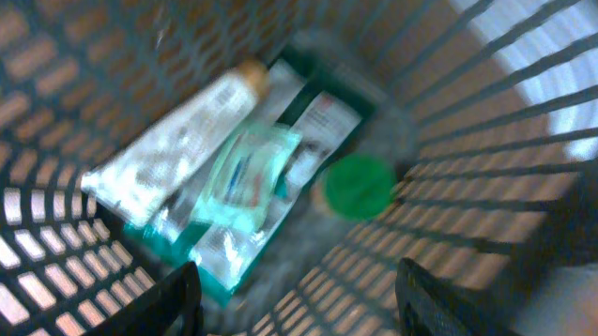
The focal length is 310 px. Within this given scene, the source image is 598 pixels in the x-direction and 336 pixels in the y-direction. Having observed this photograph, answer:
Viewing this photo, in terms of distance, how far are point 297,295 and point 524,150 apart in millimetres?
247

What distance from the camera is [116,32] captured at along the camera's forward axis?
201 millimetres

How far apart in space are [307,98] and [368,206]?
0.154 m

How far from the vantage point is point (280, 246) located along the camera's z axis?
1.175ft

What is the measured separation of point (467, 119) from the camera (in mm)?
313

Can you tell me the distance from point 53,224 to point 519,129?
396 mm

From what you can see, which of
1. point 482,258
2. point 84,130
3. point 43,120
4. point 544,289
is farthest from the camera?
point 84,130

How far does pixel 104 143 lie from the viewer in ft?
0.919

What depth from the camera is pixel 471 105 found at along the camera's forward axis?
30.5cm

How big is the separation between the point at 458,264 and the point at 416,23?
23.0 centimetres

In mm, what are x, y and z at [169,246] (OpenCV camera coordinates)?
(-140, 85, 329)

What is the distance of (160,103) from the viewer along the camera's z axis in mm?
297

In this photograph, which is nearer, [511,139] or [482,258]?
[482,258]

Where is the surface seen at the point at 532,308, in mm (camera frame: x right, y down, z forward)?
(108, 65, 139)

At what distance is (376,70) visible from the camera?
0.381m

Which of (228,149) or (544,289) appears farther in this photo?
(228,149)

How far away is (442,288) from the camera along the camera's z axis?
0.076m

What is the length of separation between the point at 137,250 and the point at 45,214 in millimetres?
98

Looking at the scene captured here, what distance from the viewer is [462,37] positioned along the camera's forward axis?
0.272 m

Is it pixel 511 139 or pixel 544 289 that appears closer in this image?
pixel 544 289

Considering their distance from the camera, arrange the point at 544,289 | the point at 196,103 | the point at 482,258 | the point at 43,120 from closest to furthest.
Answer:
the point at 544,289 < the point at 482,258 < the point at 43,120 < the point at 196,103

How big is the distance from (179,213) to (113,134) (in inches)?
4.10

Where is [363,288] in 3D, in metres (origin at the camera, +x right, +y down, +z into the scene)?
(0.052, 0.098, 0.245)
